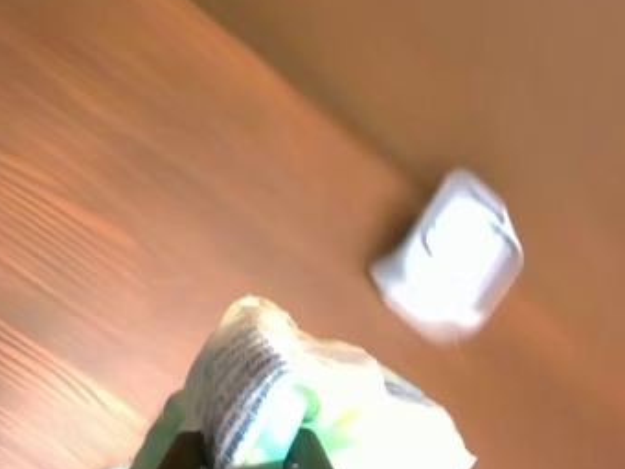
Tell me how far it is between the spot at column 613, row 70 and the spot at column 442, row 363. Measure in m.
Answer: About 0.322m apart.
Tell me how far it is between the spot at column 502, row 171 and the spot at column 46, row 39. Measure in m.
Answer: About 0.480m apart.
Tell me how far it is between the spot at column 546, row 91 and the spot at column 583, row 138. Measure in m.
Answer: About 0.064m apart.
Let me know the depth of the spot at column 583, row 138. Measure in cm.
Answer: Depth: 60.2cm.
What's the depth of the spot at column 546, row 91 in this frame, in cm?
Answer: Close to 57.5cm.
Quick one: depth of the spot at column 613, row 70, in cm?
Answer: Somewhere near 53.5cm.
